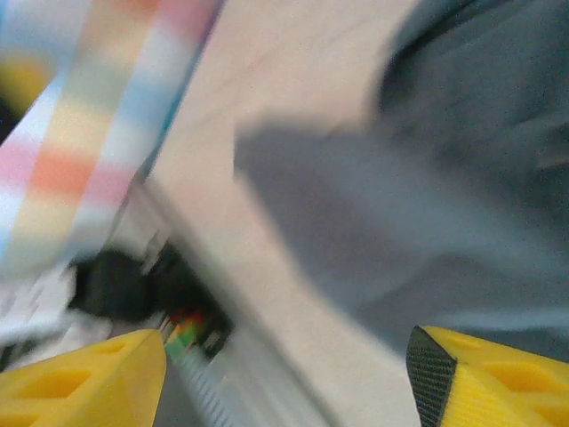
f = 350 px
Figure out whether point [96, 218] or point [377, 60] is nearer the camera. point [377, 60]
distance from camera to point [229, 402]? about 0.390 metres
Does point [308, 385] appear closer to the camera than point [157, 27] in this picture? yep
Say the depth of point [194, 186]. about 0.525 metres
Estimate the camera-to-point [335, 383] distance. about 0.310 metres
